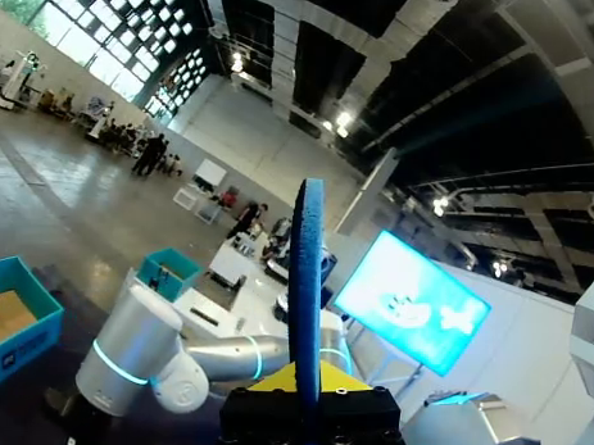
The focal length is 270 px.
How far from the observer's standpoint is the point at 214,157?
861.2cm

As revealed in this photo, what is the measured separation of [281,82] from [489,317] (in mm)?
8674

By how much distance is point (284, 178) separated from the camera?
8.658 metres

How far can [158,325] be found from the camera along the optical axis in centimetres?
30.0

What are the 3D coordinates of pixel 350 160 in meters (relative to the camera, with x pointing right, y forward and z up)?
(1.723, 8.596, 2.035)

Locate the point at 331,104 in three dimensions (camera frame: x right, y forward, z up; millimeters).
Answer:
(1055, 8158, 3845)

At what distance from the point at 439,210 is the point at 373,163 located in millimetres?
2637

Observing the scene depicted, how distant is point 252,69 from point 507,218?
31.975 feet

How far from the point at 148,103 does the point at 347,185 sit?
7714 millimetres

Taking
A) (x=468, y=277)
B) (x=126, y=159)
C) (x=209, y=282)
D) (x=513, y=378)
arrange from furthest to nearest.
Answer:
(x=126, y=159) → (x=209, y=282) → (x=468, y=277) → (x=513, y=378)

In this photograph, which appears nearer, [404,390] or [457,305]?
[457,305]

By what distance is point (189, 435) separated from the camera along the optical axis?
0.599 metres

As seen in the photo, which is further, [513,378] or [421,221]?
[421,221]

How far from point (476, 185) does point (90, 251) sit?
8315 mm

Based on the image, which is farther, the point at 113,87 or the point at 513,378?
the point at 113,87

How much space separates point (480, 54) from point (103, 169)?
8473 millimetres

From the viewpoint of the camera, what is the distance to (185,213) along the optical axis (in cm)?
689.9

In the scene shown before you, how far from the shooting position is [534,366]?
145.1 centimetres

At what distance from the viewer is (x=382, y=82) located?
5.954 meters

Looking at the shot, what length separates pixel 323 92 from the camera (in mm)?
7897

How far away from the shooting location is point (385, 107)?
6726 millimetres

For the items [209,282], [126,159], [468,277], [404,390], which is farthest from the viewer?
[126,159]

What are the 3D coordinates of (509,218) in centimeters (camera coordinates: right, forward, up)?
(601.5, 600.2, 32.9)
